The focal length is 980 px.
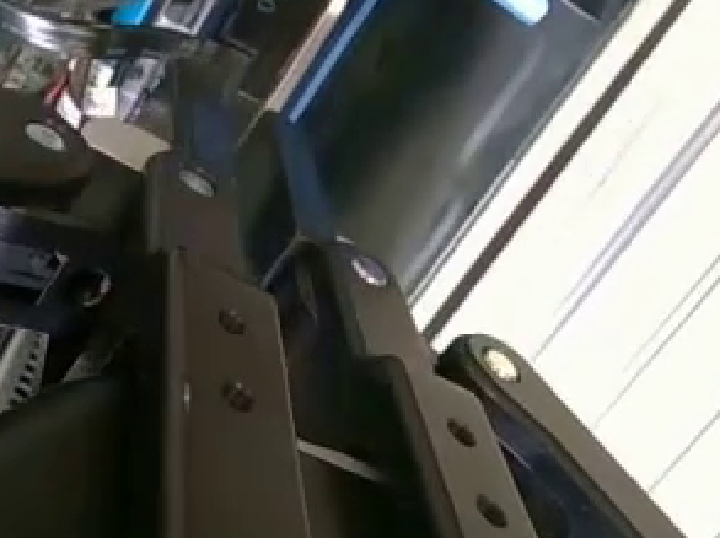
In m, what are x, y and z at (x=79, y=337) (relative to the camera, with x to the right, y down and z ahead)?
(-0.032, 0.008, 0.109)

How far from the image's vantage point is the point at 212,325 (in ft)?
0.302

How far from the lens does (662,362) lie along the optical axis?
15.91 inches

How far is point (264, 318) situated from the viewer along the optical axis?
0.098m

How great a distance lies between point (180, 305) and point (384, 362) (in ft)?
0.080

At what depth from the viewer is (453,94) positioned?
26.1 centimetres

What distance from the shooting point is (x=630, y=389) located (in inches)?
16.07

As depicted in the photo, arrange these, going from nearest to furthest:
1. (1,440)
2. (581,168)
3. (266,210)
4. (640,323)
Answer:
1. (1,440)
2. (266,210)
3. (581,168)
4. (640,323)

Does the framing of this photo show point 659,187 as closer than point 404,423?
No

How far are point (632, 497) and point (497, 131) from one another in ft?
0.409

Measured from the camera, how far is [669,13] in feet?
0.610

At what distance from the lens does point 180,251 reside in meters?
0.104

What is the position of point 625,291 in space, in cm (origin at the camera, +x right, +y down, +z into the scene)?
(9.8, 0.7, 39.1)

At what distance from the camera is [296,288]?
12.5 centimetres

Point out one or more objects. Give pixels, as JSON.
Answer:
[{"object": "black disk wire connector", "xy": [261, 11]}]

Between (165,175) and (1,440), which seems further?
(165,175)

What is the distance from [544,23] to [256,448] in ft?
0.559

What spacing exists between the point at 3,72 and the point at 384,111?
0.134 metres
